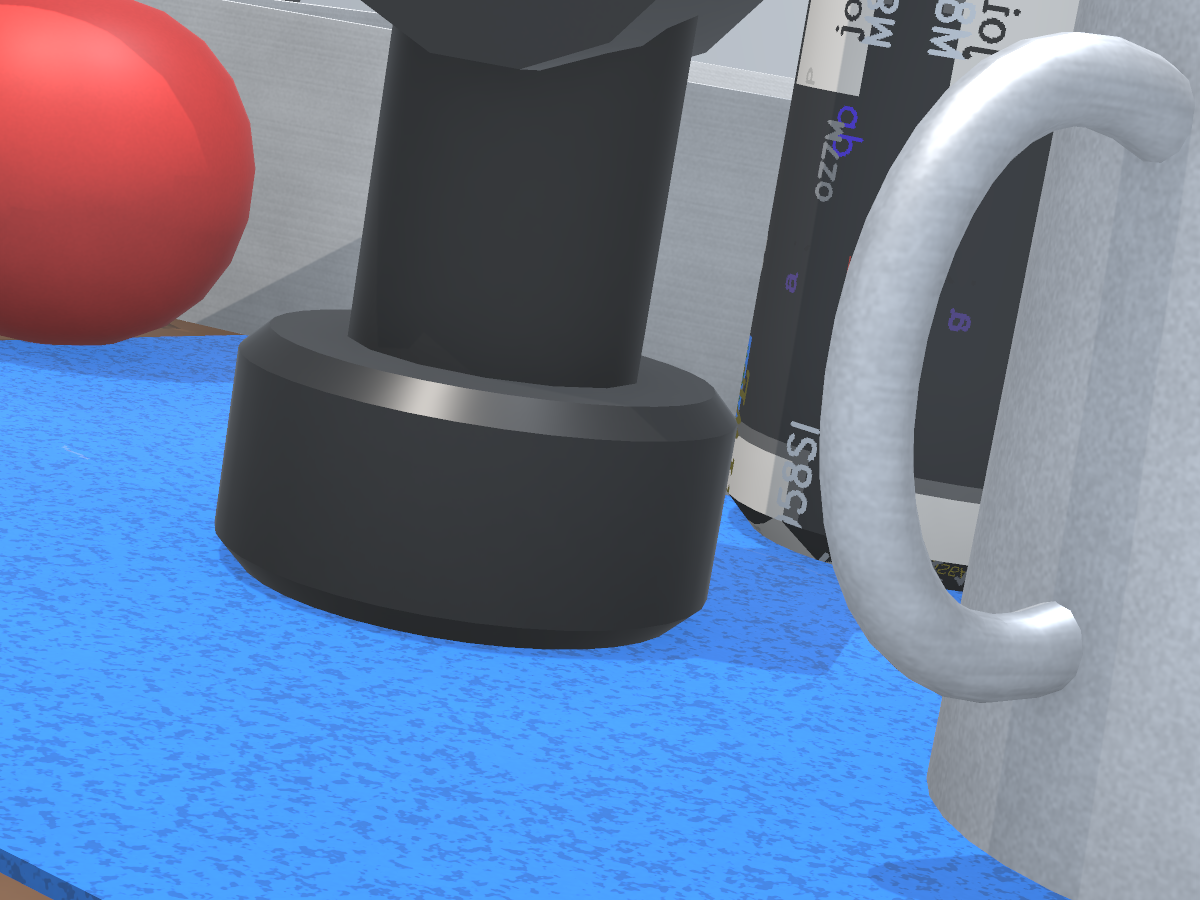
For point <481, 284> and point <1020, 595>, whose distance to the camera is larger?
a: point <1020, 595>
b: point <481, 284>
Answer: b
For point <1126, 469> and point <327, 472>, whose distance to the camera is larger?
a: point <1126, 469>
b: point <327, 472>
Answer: b
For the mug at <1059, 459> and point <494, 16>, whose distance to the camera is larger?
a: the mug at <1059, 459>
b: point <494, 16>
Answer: b
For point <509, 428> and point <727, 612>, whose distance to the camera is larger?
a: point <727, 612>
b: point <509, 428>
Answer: a
